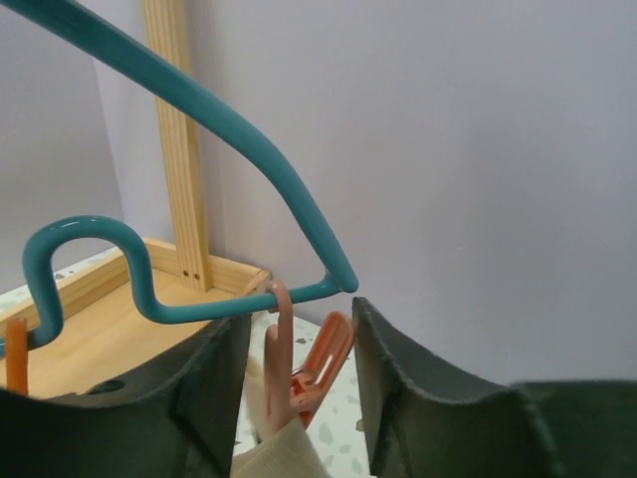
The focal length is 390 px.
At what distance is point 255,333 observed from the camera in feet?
1.692

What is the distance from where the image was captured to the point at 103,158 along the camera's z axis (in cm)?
64.1

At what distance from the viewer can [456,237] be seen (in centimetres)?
40.0

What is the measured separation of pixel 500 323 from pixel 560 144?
19.1 centimetres

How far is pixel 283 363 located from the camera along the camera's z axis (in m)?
0.118

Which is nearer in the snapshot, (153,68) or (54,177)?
(153,68)

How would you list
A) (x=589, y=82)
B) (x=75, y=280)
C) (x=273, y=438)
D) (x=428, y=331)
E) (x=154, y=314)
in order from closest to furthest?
1. (x=154, y=314)
2. (x=273, y=438)
3. (x=589, y=82)
4. (x=428, y=331)
5. (x=75, y=280)

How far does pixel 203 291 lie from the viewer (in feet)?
1.907

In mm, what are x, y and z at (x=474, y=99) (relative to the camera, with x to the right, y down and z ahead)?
(132, -127, 342)

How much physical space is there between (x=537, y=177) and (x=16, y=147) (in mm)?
647

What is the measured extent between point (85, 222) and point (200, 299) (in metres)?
0.518

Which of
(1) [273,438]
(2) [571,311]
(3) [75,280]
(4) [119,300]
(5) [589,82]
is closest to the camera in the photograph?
(1) [273,438]

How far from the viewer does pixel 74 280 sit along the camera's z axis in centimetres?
51.6

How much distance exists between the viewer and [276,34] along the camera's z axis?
41.3 centimetres

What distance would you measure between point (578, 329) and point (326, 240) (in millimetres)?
374

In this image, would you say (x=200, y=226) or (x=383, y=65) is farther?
(x=200, y=226)

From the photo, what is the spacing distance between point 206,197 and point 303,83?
233 millimetres

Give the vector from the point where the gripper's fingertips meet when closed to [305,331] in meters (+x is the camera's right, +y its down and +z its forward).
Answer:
(-0.019, 0.096, 0.379)

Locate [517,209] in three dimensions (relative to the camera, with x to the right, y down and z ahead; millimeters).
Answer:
(179, -30, 360)

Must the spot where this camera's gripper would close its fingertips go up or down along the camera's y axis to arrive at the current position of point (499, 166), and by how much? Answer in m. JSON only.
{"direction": "up", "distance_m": 0.093}

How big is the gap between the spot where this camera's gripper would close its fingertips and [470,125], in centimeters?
28.0

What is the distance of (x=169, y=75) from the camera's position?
7.3cm

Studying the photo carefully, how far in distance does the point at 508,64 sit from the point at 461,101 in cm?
4.6

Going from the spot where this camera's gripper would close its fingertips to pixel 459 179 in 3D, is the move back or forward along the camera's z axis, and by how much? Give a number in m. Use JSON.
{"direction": "forward", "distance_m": 0.228}

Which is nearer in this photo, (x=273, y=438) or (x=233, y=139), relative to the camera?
(x=233, y=139)

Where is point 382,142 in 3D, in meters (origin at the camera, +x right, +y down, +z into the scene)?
(0.060, -0.103, 0.401)

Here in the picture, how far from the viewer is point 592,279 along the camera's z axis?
350 millimetres
